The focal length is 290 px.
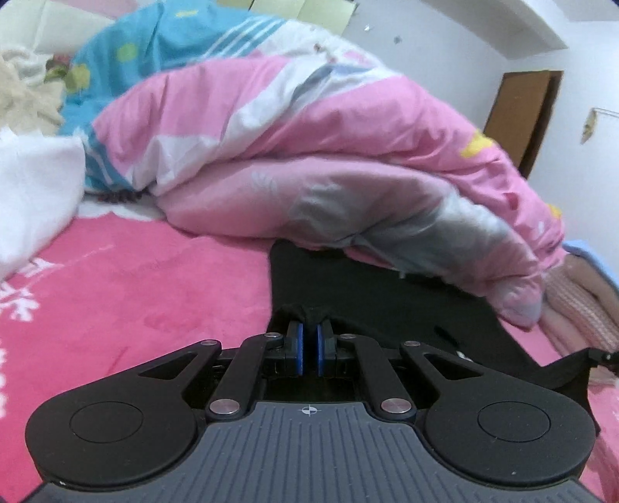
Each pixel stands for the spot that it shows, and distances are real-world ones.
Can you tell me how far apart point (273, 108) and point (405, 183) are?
0.656 ft

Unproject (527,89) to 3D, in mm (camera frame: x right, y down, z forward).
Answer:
(1760, -1343, 1555)

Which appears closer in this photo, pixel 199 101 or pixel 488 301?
pixel 199 101

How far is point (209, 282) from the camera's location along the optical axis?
27.0 cm

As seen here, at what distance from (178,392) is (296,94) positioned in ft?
1.107

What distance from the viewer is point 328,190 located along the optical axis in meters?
0.352

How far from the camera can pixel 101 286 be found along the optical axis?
20.0 centimetres

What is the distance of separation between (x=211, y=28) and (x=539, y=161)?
6.999ft

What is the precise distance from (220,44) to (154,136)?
318mm

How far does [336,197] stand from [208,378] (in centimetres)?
31.0

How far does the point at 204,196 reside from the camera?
32.6 centimetres

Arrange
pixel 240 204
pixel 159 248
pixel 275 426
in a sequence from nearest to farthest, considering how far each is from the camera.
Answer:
pixel 275 426
pixel 159 248
pixel 240 204

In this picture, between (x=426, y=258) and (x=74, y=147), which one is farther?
(x=426, y=258)

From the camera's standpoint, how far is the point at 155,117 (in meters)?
0.298

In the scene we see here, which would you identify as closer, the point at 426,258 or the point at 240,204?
the point at 240,204

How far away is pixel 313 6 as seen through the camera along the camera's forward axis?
4.658 ft

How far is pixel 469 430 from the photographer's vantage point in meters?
0.048

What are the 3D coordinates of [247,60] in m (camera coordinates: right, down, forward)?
(-0.083, -0.263, 0.321)

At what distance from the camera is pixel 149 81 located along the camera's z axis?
29.8cm

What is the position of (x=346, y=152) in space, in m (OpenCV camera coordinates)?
(0.049, -0.136, 0.362)

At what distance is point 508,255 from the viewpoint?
1.413 ft

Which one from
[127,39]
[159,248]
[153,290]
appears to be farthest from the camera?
[127,39]

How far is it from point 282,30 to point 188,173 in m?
0.464
